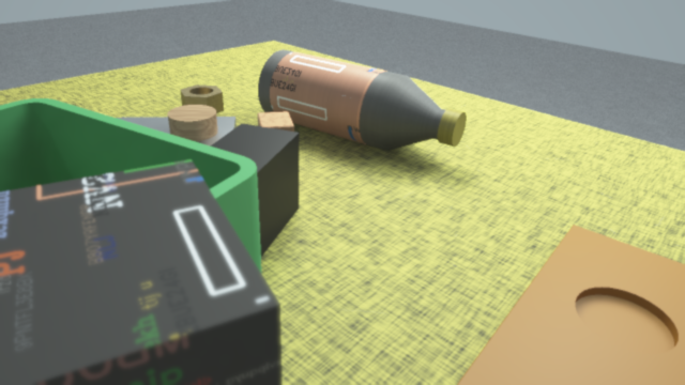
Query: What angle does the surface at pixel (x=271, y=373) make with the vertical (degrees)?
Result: 0
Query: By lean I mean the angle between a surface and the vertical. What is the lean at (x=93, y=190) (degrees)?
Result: 90
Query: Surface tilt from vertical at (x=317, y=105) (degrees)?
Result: 4
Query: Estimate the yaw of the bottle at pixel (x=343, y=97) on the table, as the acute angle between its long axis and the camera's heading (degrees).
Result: 58
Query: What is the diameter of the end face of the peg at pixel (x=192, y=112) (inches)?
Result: 1.6
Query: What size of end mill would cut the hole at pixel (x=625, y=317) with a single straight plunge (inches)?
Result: 1.9
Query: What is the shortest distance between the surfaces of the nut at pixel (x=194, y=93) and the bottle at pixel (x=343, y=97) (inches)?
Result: 2.2
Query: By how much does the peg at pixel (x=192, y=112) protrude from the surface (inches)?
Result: 0.7
